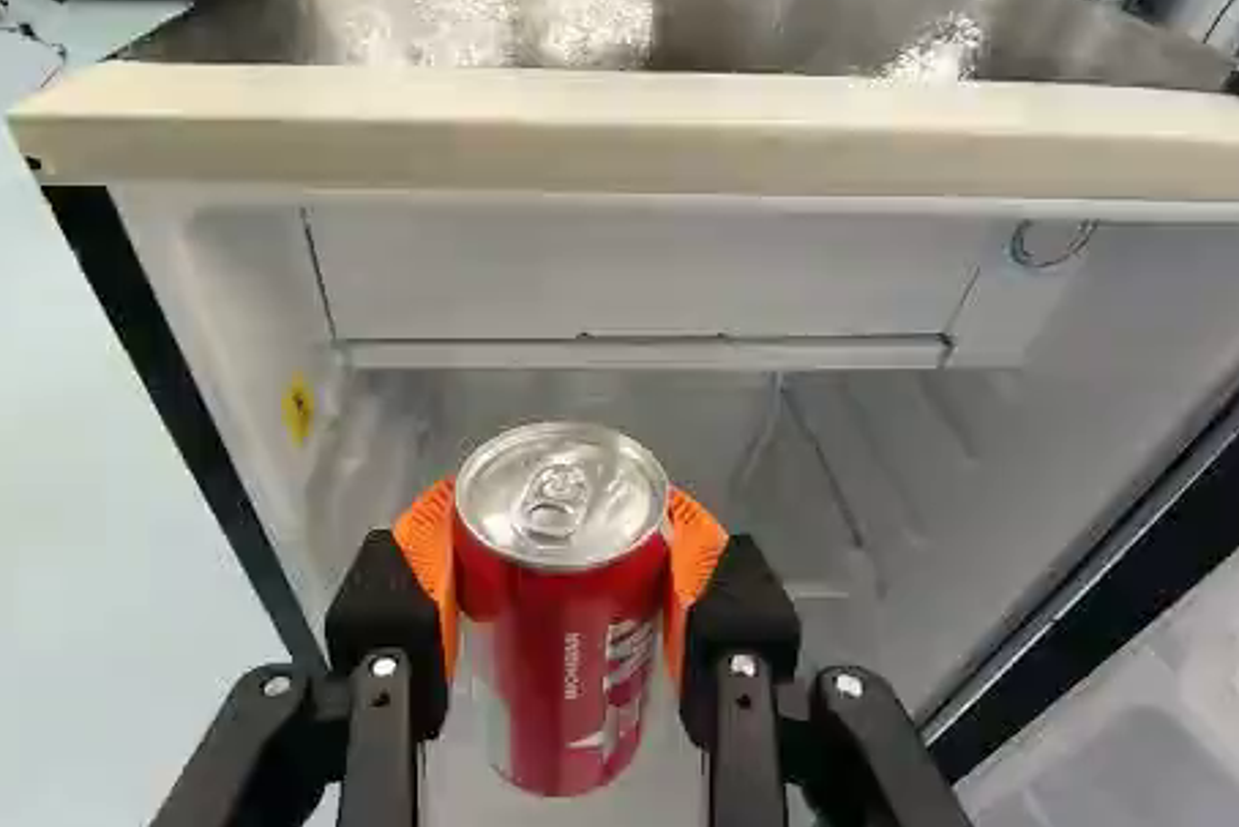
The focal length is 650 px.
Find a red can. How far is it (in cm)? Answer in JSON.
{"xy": [558, 500], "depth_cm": 17.4}
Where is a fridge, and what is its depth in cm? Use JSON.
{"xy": [1008, 345], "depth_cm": 36.6}
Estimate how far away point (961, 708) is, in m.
0.431
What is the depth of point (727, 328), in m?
0.348
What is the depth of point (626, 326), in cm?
34.3
